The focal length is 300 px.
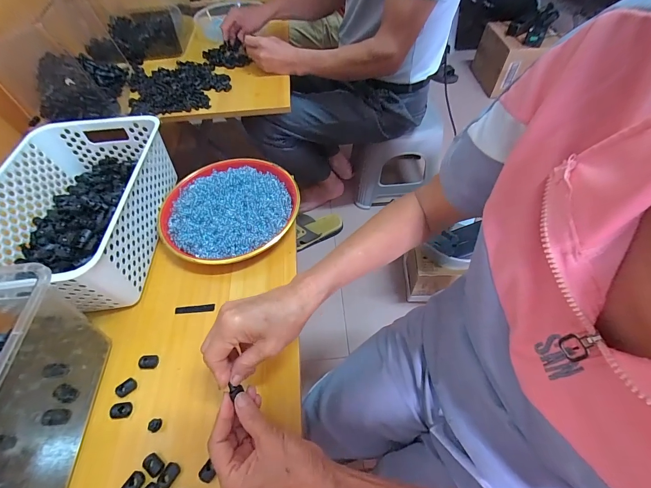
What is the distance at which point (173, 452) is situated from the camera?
0.318 meters

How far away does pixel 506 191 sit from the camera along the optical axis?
9.13 inches

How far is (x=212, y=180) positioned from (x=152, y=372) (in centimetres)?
30.3

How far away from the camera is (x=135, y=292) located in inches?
16.18

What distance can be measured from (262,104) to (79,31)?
517 mm

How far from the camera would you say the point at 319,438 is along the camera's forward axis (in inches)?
18.81

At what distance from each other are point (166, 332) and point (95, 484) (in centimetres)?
15.9

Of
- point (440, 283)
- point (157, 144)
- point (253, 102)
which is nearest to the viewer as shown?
point (157, 144)

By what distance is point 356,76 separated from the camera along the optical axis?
711 mm

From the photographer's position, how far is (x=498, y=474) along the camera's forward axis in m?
0.336

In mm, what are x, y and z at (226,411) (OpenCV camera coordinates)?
(-94, 160, 288)

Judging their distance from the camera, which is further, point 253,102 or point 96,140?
point 253,102

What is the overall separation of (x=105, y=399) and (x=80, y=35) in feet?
2.942

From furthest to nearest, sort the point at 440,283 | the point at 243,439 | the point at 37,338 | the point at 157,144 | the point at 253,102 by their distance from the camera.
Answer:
the point at 440,283, the point at 253,102, the point at 157,144, the point at 37,338, the point at 243,439

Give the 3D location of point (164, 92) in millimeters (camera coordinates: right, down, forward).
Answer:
(-385, -363, 723)

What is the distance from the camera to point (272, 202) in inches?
19.40

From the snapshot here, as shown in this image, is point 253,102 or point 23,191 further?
point 253,102

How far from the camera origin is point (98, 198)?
460 millimetres

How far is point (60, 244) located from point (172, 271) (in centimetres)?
14.7

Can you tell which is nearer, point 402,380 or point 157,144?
point 402,380

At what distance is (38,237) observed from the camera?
440mm

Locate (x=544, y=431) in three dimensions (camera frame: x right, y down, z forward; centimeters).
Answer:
(18.2, 15.6, 25.1)

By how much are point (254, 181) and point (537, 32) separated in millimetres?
1692
